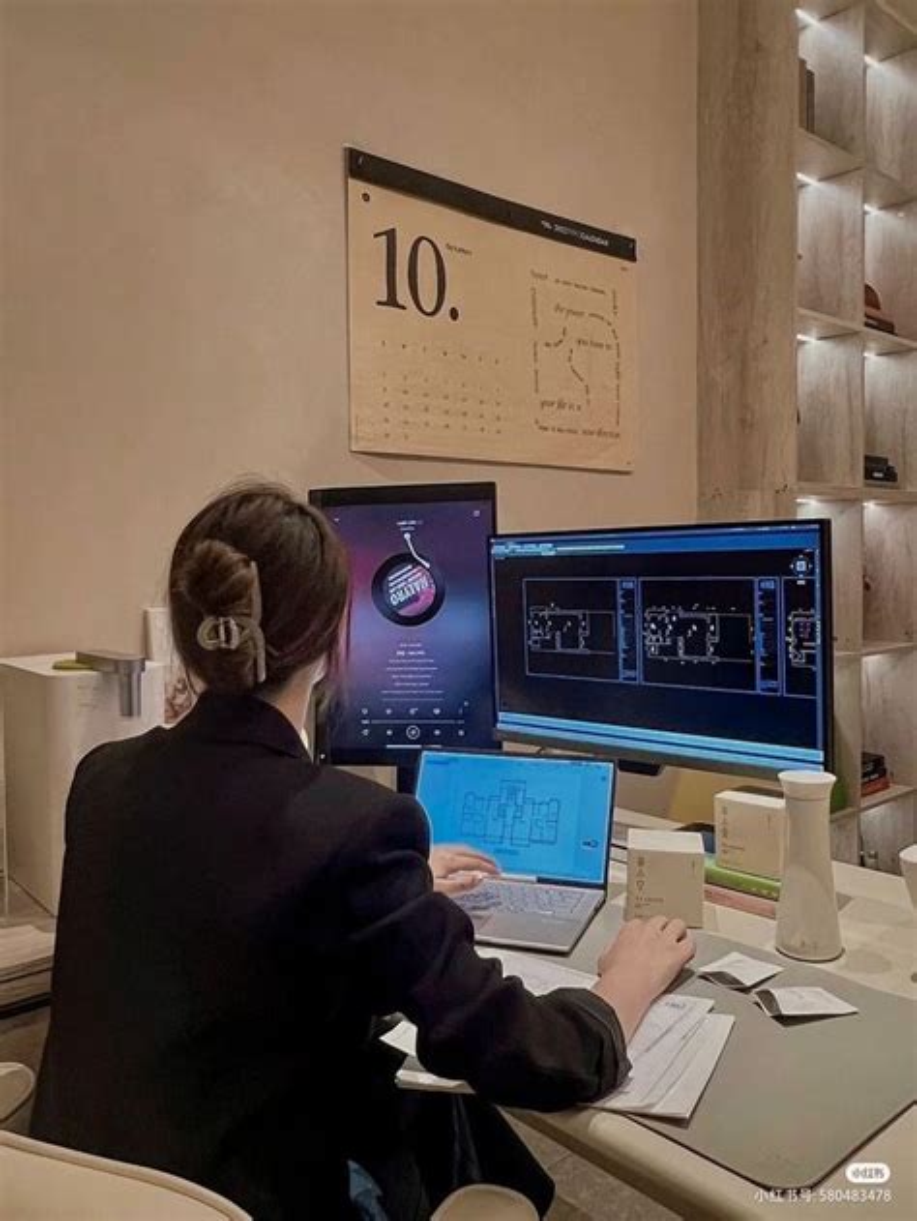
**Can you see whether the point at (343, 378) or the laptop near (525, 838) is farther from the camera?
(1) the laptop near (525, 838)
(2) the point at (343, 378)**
(2) the point at (343, 378)

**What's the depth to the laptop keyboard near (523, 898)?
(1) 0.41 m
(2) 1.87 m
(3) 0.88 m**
(2) 1.87 m

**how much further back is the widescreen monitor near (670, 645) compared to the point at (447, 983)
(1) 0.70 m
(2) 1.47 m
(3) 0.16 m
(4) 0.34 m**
(1) 0.70 m

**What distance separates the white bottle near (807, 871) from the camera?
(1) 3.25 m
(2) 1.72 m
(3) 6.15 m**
(2) 1.72 m

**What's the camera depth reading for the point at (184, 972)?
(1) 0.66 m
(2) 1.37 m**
(2) 1.37 m

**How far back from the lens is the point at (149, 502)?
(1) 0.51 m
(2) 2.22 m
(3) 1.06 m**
(2) 2.22 m

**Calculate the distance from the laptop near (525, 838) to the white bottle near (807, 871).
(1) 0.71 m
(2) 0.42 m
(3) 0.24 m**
(2) 0.42 m

